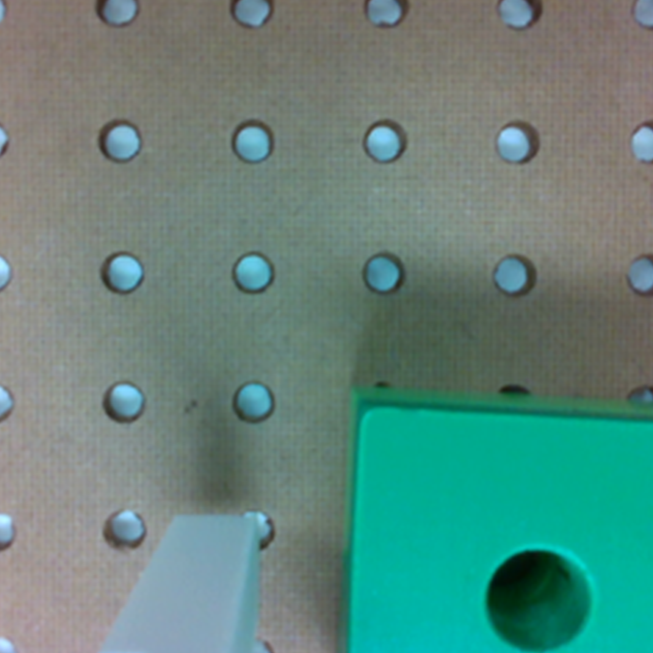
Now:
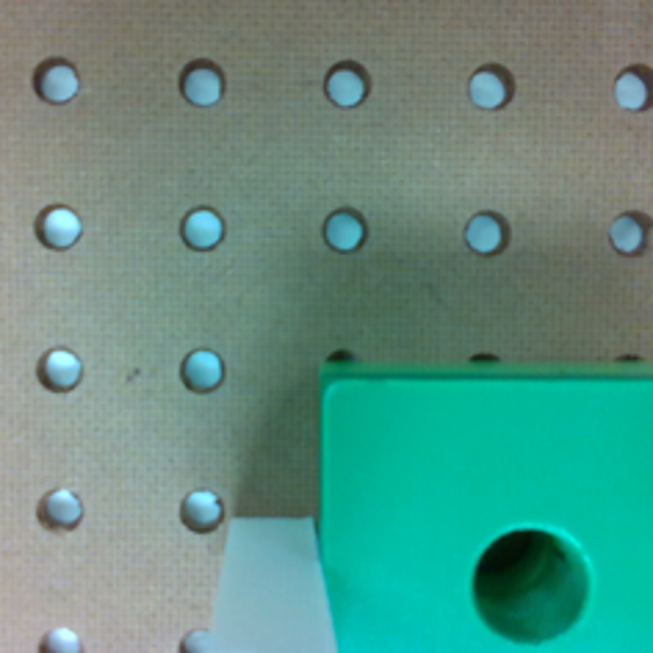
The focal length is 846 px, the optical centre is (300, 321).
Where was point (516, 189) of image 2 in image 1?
[540, 235]
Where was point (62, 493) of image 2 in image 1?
[126, 514]
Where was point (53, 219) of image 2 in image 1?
[117, 265]
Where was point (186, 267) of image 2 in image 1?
[239, 308]
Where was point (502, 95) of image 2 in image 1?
[527, 149]
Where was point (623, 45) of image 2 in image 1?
[639, 103]
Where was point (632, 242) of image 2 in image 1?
[648, 282]
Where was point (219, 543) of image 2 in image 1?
[270, 560]
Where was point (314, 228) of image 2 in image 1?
[355, 271]
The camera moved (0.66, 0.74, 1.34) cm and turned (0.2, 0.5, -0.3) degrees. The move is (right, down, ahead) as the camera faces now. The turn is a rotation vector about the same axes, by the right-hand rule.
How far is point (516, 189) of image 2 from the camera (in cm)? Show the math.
Match in image 1: (540, 235)
Lens distortion: small
With the camera's turn undone = (540, 235) rotated by (-0.2, -0.5, 0.3) degrees = (532, 239)
Shift in y = 239 − 189 = 50 px
Pixels from centre = 239 − 321 = -82 px
Depth = (focal length × move down − pixels from centre × move ahead) ÷ shift = (846 × 0.74 − (-82) × 1.34) ÷ 50 = (626.04 − (-109.88)) ÷ 50 = 735.92 ÷ 50 = 14.7 cm
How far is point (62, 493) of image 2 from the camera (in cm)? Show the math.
Match in image 1: (126, 514)
Lens distortion: small
With the camera's turn undone = (126, 514) rotated by (-0.2, -0.5, 0.3) degrees = (117, 517)
Shift in x = 117 − 62 = 55 px
Pixels from centre = 117 − 300 = -183 px
Depth = (focal length × move right − pixels from centre × move ahead) ÷ shift = (846 × 0.66 − (-183) × 1.34) ÷ 55 = (558.36 − (-245.22)) ÷ 55 = 803.58 ÷ 55 = 14.6 cm
